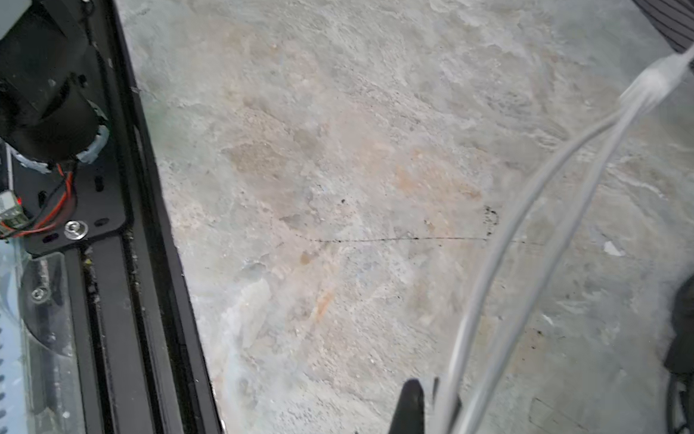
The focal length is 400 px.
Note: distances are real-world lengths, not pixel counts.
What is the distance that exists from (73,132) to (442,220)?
1.090 feet

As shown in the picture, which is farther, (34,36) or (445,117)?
(445,117)

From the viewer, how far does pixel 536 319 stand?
1.235 ft

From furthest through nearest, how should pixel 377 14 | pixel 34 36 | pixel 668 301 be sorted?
pixel 377 14, pixel 668 301, pixel 34 36

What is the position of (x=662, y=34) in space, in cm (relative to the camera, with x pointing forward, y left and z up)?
(54.5, -51.2, 27.6)

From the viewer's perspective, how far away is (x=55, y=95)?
32.6 centimetres

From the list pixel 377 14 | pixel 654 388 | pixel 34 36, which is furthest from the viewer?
pixel 377 14

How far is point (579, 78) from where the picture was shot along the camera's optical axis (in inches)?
19.22

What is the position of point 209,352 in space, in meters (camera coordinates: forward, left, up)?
(0.367, 0.105, -0.099)

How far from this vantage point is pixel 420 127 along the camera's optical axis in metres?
0.449

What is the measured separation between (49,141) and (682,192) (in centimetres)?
65.1

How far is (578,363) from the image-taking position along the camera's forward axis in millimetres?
362

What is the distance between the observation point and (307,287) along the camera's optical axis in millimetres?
385

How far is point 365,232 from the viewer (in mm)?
403

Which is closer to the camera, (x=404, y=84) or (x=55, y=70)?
(x=55, y=70)

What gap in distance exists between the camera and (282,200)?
414 millimetres

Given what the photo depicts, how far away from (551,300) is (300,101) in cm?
33.2

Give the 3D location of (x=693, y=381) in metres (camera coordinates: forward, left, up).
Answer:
(0.309, -0.296, -0.133)

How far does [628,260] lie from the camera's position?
39.8 cm

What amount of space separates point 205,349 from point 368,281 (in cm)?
14.0

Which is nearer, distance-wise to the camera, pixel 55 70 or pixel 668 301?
pixel 55 70

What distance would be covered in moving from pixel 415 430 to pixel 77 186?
407mm

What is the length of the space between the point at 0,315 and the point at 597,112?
0.622 meters
